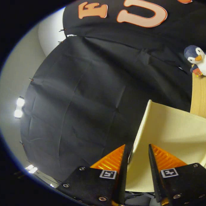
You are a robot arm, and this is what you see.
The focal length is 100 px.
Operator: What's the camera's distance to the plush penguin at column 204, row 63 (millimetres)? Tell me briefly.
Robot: The depth is 212 mm.
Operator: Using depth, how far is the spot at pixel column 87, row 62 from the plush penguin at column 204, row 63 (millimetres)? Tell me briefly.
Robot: I get 844 mm.
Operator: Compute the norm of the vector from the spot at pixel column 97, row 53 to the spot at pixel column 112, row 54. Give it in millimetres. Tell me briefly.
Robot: Just about 138 mm.
